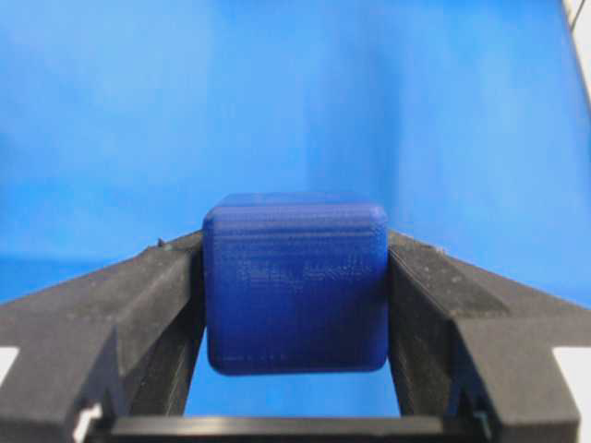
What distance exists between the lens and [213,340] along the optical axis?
135 mm

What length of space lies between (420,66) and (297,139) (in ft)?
0.441

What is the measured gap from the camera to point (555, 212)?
0.457 metres

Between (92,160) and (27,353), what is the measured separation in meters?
0.363

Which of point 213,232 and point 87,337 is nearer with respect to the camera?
point 87,337

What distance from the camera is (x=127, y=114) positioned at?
0.452 m

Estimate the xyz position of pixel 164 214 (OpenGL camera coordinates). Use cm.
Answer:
(-8.6, 0.2, -42.0)

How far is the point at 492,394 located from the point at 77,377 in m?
0.062

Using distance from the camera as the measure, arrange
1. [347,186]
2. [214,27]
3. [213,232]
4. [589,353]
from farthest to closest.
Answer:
[214,27] → [347,186] → [213,232] → [589,353]

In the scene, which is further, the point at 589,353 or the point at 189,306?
the point at 189,306

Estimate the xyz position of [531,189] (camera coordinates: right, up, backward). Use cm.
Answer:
(19.4, 2.2, -46.3)

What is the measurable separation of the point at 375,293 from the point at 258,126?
13.42 inches

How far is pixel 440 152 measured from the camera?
0.469m

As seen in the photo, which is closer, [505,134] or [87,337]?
[87,337]

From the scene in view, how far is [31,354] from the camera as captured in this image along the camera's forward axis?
90 millimetres

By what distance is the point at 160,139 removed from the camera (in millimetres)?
446

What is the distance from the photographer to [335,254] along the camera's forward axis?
5.22 inches

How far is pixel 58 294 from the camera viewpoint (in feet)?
0.343

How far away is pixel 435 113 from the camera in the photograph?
19.09 inches

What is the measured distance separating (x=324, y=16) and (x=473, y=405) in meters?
0.476

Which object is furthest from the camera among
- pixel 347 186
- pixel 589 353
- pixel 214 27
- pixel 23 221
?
pixel 214 27

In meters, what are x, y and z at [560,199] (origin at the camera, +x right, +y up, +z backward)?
(0.217, 0.014, -0.462)

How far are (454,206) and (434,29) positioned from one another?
17.6 centimetres
